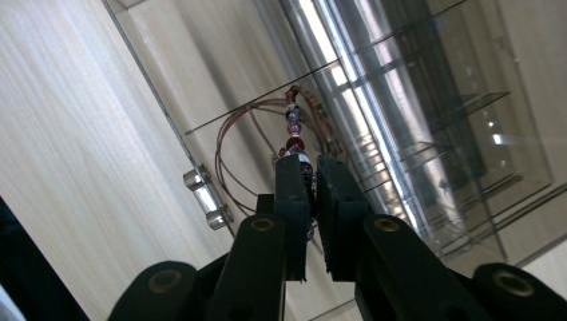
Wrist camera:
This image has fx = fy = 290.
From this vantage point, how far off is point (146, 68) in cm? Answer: about 21.9 centimeters
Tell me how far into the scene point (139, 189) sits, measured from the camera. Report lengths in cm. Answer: about 22.8 centimeters
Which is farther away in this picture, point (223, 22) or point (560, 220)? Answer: point (560, 220)
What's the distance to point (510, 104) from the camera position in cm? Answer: about 25.9 centimeters
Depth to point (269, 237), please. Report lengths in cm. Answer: about 6.8 centimeters
